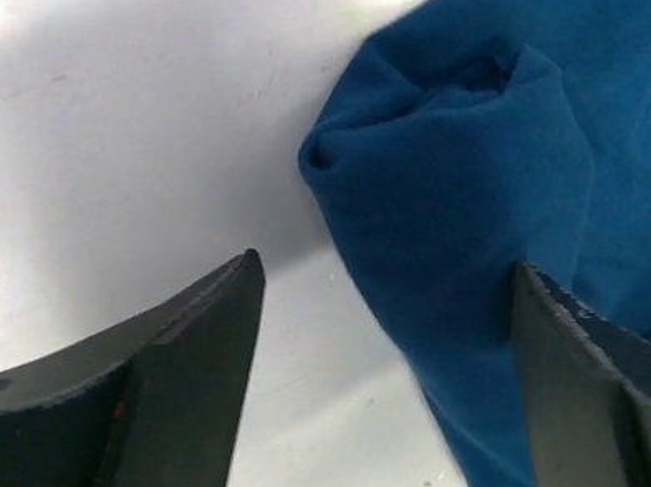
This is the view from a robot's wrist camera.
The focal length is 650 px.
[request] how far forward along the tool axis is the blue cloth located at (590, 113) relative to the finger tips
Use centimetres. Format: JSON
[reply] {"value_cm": 6.0}
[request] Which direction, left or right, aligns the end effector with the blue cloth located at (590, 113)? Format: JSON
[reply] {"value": "right"}
